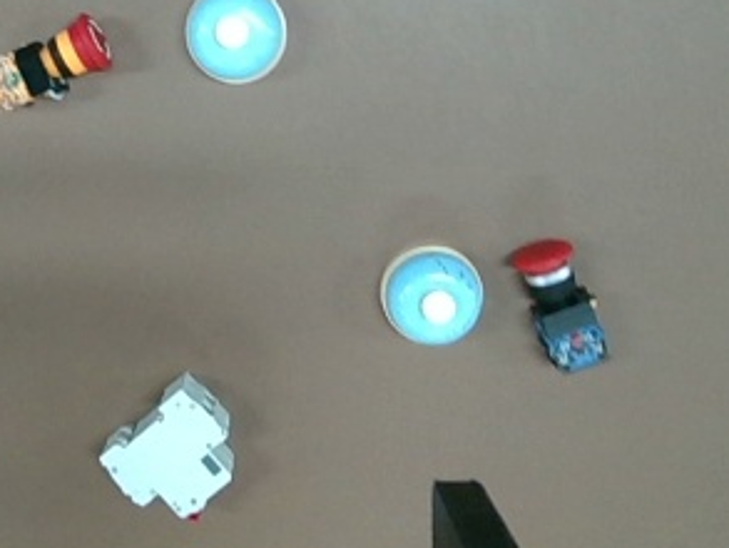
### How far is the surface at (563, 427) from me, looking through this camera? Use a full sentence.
In camera coordinates, the surface at (563, 427) has a depth of 675 millimeters.

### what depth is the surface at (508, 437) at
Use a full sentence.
Looking through the camera, the surface at (508, 437) is about 674 millimeters away.

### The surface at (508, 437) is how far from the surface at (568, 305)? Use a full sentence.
Measured in 3D, the distance from the surface at (568, 305) to the surface at (508, 437) is 103 millimeters.

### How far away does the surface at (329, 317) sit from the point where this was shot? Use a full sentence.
The surface at (329, 317) has a depth from the camera of 647 millimeters.

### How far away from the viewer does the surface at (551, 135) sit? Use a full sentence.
The depth of the surface at (551, 135) is 631 millimeters.

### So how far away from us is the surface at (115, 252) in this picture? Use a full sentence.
From the lens, the surface at (115, 252) is about 625 millimeters away.

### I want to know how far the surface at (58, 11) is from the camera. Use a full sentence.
The depth of the surface at (58, 11) is 586 millimeters.

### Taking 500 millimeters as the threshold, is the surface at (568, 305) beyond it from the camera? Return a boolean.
true

